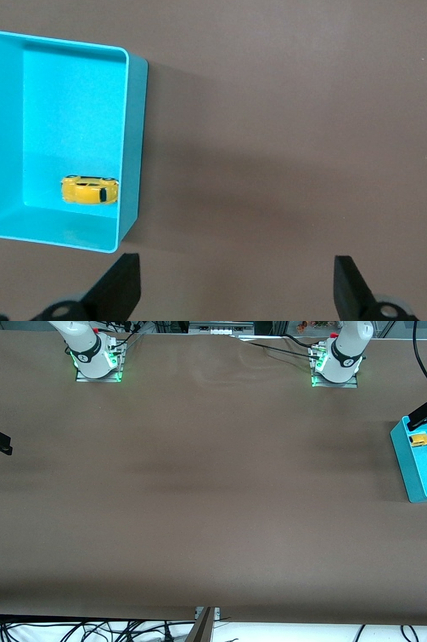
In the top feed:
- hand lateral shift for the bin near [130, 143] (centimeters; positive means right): -19.4
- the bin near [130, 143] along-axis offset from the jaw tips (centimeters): 35.9
